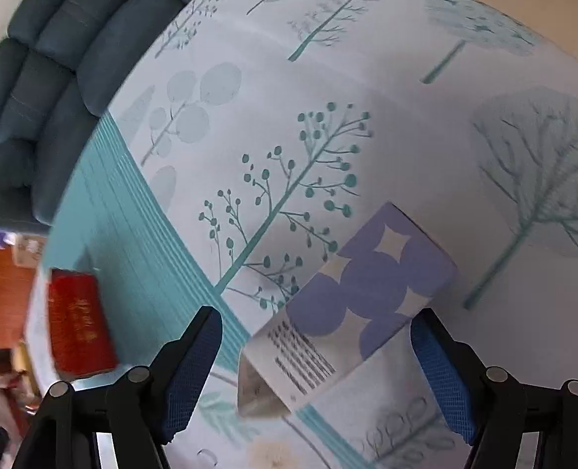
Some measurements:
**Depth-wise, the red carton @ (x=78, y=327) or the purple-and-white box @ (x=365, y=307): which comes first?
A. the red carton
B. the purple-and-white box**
B

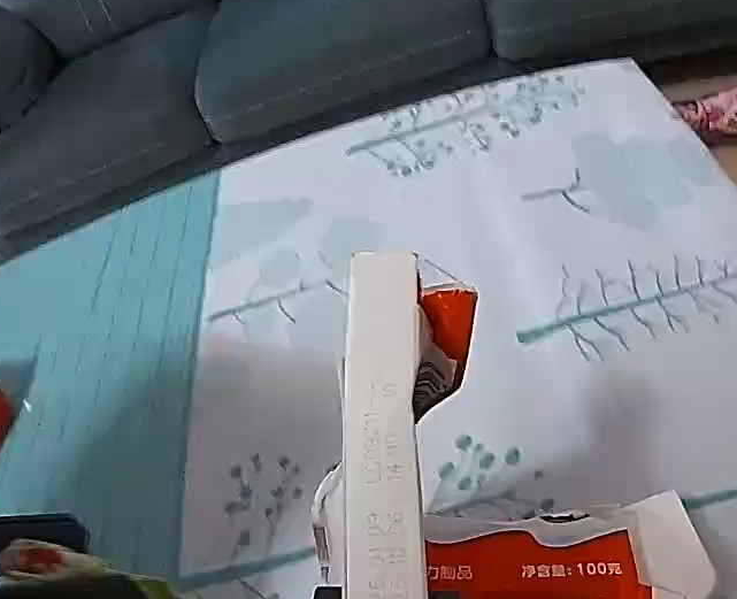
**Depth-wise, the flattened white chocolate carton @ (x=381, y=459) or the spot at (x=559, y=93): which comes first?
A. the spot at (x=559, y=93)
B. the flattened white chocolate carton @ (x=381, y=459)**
B

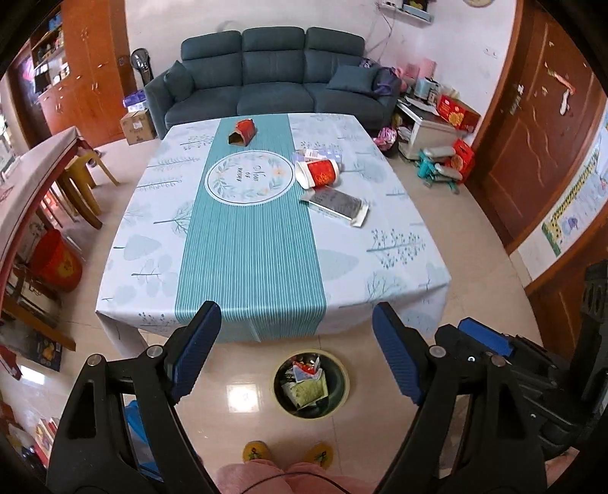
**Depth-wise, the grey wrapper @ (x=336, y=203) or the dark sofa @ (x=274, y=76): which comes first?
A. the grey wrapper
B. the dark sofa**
A

